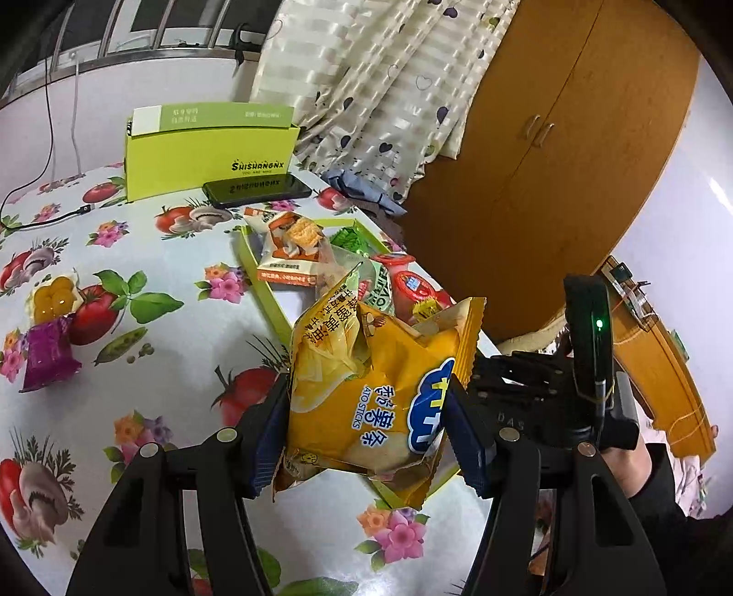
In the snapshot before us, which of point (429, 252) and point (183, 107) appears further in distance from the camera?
point (429, 252)

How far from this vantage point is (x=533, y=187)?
0.72 meters

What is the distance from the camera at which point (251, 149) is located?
1.148 feet

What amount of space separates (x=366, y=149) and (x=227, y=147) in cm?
60.8

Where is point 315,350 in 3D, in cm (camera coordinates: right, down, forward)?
(-1.7, 1.5, 9.5)

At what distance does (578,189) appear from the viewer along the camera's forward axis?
61.4cm

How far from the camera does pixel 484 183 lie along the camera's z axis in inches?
33.07

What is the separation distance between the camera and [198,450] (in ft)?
0.21

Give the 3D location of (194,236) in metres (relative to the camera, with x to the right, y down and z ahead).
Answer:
(-0.191, -0.080, 0.267)

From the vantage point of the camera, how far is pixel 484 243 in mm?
906

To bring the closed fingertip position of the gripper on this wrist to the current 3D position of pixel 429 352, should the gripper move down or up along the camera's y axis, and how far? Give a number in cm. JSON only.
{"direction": "up", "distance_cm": 1.9}

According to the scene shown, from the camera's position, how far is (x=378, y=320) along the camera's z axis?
0.10 metres

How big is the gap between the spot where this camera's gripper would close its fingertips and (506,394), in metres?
0.10

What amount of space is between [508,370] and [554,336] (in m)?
0.82

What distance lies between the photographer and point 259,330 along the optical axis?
0.733 ft

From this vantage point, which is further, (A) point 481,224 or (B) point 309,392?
(A) point 481,224

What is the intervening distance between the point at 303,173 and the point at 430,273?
0.75m

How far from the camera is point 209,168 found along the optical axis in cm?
32.5

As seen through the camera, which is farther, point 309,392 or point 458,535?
point 458,535

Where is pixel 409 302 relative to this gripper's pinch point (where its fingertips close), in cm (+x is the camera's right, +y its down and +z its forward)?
(4.1, -4.0, 12.2)

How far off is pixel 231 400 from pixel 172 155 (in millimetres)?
323

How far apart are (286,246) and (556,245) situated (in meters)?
0.84

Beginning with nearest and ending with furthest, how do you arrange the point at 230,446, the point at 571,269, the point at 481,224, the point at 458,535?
the point at 230,446 < the point at 458,535 < the point at 571,269 < the point at 481,224

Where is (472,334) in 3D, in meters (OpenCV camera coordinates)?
(0.045, 0.011, 0.112)

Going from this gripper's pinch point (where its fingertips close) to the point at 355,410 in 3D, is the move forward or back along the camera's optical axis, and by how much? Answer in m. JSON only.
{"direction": "back", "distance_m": 0.042}

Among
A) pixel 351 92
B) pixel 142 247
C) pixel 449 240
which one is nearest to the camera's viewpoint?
pixel 142 247

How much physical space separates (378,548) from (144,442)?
17.0 centimetres
